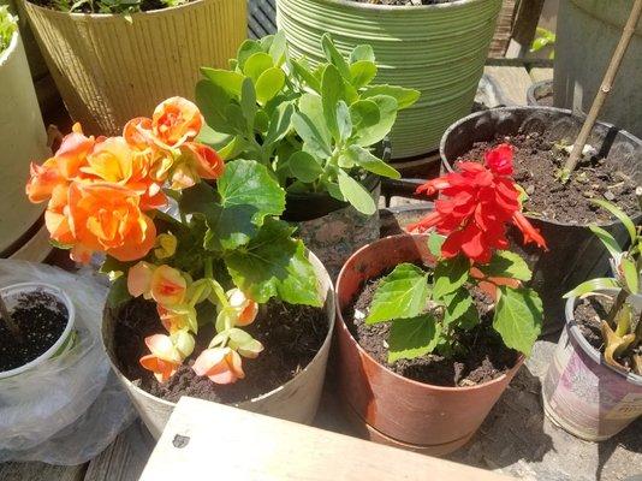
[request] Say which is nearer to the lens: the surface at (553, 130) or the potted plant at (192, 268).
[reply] The potted plant at (192, 268) is closest.
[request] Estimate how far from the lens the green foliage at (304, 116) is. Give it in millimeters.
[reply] Its depth is about 772 millimetres.
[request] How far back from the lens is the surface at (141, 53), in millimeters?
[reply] Roughly 945 millimetres.
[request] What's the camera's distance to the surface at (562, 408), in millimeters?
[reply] Close to 886 millimetres.
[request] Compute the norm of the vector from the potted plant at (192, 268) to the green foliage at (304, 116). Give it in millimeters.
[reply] roughly 161 millimetres
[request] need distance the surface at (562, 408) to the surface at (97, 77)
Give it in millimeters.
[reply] Around 585 millimetres, point to point.
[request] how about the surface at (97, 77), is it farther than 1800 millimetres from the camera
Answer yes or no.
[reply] no
